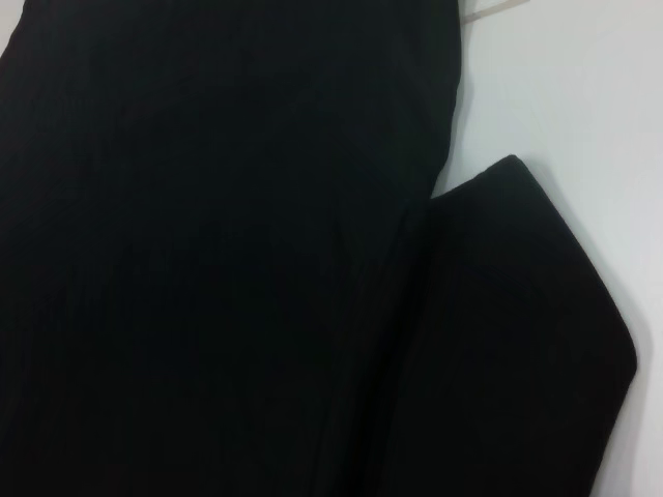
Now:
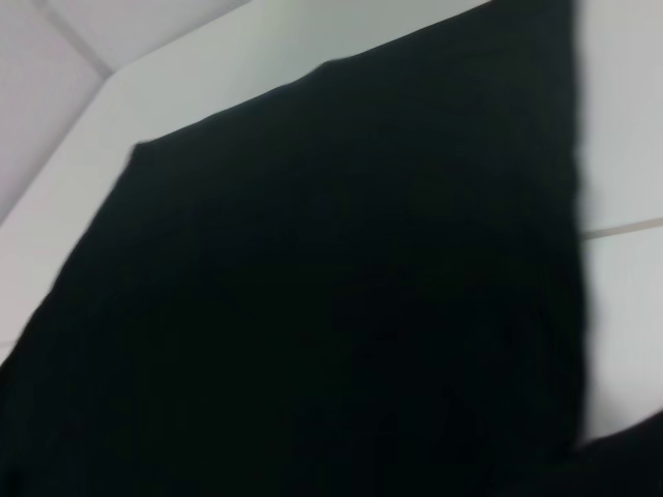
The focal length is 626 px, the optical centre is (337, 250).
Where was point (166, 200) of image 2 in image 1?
[58, 51]
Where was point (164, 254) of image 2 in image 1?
[60, 105]
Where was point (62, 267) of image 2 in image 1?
out of view
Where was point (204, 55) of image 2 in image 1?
out of view
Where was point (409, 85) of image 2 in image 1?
out of view
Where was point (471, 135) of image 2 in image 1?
out of view
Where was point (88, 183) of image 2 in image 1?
out of view
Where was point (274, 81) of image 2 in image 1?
out of view
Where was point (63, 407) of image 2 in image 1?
out of view
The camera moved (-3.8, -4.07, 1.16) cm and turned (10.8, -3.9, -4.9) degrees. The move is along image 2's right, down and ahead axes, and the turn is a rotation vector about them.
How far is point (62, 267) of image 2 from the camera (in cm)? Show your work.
Match in image 1: out of view, so can't triangulate
Estimated depth ≈ 65.3 cm
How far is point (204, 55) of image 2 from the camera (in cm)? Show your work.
Match in image 1: out of view, so can't triangulate
Estimated depth ≈ 89.1 cm
